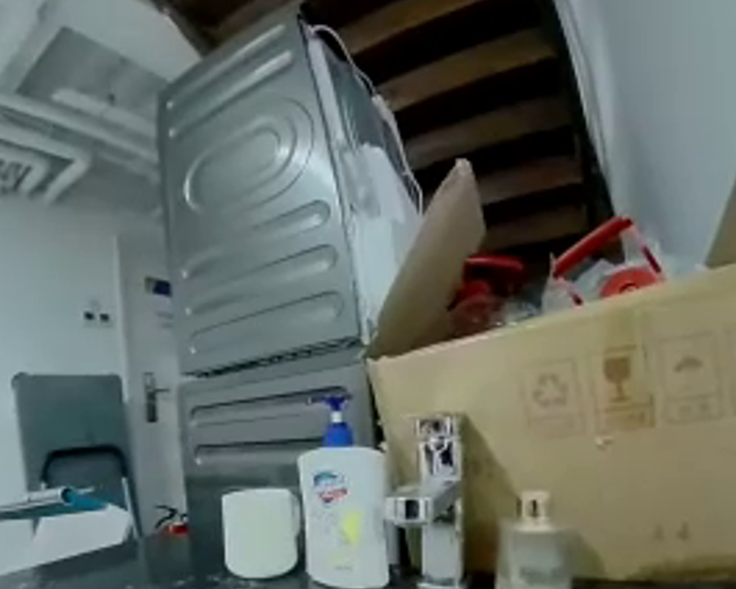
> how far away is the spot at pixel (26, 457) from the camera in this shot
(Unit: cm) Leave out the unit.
143.5
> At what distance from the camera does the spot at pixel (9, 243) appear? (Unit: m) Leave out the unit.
1.882
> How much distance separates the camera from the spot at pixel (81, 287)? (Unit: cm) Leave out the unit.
225.4
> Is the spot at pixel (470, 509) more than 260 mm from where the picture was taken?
Yes
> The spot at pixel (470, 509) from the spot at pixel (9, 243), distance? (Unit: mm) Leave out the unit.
2619
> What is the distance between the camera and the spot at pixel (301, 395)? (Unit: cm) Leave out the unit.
82.1
